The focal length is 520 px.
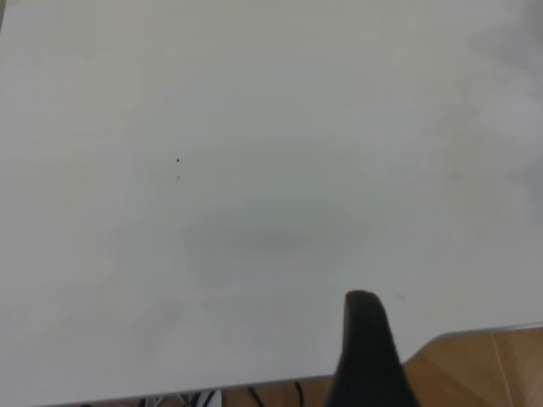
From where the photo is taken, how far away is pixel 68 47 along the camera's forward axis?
1.984 feet

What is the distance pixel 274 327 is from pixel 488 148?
0.913 feet

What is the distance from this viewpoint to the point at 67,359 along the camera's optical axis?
0.460 meters

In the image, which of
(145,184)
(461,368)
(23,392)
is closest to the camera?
(23,392)

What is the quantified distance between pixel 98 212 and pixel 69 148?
0.084 meters

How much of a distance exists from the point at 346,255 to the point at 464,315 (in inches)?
4.49

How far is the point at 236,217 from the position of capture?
20.00 inches

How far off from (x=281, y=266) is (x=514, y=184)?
0.240 meters

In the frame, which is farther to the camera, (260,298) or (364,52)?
(364,52)

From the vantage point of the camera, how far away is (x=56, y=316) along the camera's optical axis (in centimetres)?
47.6

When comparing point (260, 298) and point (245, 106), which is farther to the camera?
point (245, 106)

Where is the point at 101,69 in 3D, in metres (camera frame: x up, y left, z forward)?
(0.159, 0.198, 0.590)

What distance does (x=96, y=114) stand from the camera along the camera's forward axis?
22.26 inches

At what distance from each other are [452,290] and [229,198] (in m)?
0.226

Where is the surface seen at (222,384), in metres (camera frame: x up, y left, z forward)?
(-0.150, 0.047, 0.447)

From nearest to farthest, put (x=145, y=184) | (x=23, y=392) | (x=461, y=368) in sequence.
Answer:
(x=23, y=392) < (x=145, y=184) < (x=461, y=368)

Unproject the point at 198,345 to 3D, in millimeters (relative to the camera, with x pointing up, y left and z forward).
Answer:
(-120, 70, 460)

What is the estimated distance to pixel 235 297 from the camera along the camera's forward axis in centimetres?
47.5

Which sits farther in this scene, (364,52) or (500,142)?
(364,52)

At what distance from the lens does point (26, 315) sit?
18.82 inches

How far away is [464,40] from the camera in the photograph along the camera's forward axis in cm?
58.3

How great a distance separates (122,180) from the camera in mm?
531

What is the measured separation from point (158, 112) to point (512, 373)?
1245mm
